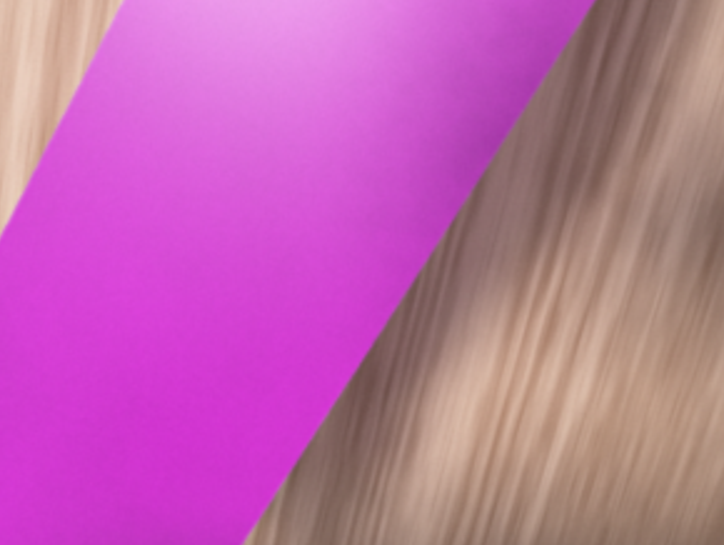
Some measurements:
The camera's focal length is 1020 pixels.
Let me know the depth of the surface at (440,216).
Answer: About 11.8 cm.
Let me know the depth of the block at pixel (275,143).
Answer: About 11.8 cm.
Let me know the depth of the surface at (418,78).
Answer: About 11.5 cm.
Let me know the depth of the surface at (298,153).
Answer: About 11.8 cm.
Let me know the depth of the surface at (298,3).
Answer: About 11.5 cm.
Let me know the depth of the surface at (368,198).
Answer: About 11.9 cm.
